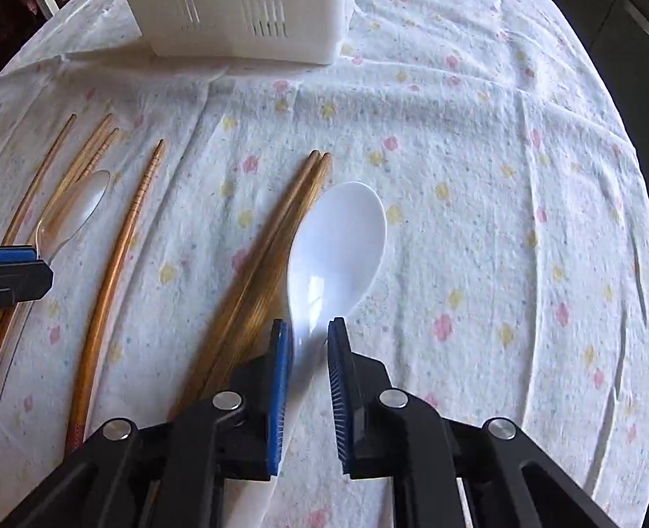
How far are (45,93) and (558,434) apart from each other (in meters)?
0.395

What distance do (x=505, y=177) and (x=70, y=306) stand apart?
8.70 inches

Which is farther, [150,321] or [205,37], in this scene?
[205,37]

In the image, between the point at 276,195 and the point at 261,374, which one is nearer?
the point at 261,374

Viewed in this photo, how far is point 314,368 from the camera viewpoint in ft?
0.414

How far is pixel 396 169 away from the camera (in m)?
0.159

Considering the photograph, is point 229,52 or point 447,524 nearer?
point 447,524

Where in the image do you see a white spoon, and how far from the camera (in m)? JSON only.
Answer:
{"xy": [338, 248], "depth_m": 0.136}

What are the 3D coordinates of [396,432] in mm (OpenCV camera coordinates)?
(15, 34, 66)

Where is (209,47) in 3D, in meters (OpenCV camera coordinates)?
(-0.070, -0.135, 0.184)

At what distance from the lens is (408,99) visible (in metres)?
0.171

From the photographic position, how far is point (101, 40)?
21.5 centimetres

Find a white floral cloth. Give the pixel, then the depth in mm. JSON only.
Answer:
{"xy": [508, 168], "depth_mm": 159}

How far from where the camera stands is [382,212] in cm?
14.4

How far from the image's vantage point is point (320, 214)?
0.139 metres

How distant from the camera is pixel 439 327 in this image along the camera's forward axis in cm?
13.3

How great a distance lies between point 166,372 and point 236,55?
0.601 ft

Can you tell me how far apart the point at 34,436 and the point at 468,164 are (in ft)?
0.828

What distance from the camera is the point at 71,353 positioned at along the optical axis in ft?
0.420
